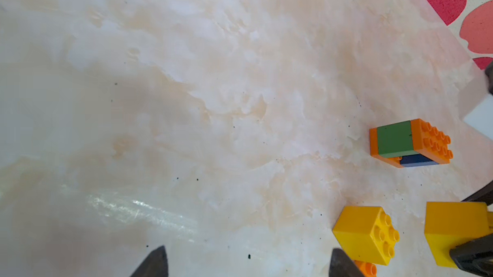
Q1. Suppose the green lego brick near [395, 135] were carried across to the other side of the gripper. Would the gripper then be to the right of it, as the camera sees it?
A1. yes

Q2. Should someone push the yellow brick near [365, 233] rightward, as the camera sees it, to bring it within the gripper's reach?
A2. no

